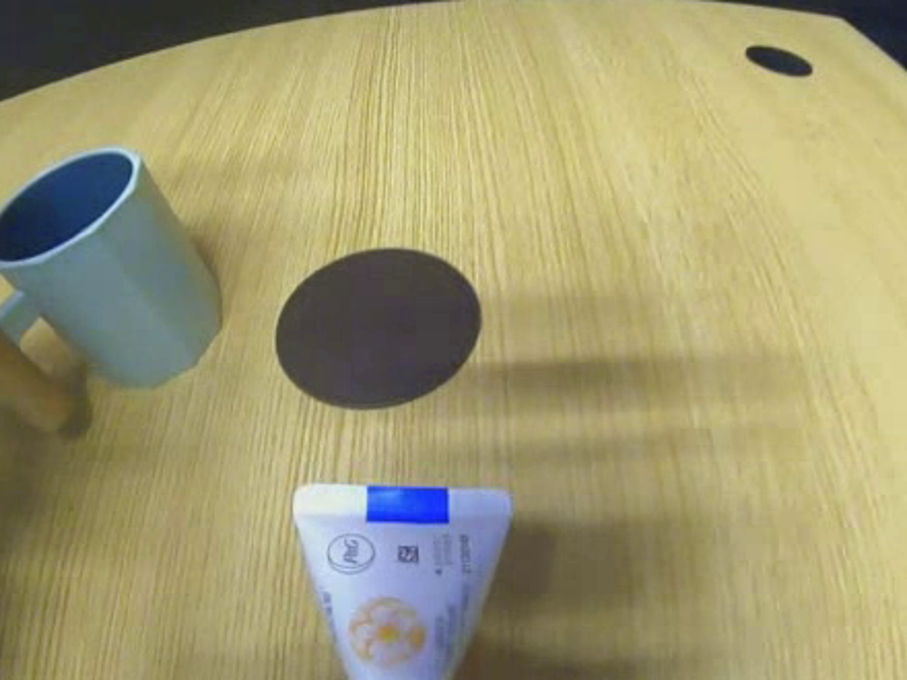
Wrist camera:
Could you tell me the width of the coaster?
8.8 cm.
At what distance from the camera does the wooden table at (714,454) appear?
21.8 cm.
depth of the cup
21.8 cm.
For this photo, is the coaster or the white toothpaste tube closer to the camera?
The white toothpaste tube.
